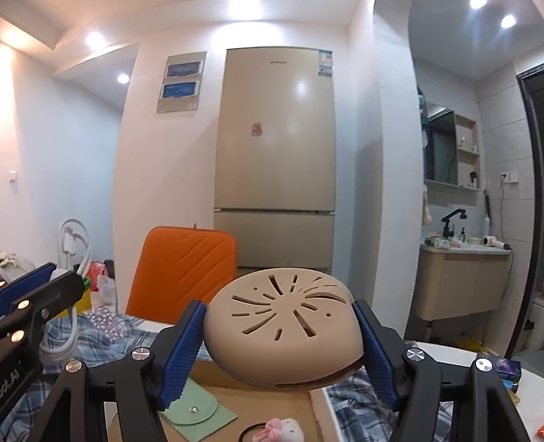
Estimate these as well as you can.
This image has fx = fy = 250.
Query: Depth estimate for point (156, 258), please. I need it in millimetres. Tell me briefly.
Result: Roughly 693 mm.
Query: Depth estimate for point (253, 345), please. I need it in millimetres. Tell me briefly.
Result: Roughly 85 mm.
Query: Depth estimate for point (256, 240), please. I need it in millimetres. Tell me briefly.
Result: Roughly 1069 mm.
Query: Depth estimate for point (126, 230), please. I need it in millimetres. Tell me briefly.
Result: Roughly 1611 mm.
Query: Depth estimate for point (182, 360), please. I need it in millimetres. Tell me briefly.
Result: Roughly 77 mm.
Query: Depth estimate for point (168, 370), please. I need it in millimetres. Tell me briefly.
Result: Roughly 66 mm.
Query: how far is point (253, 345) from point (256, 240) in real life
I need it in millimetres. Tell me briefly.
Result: Roughly 987 mm in a straight line.
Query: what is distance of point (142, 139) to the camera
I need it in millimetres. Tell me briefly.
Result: 1576 mm.
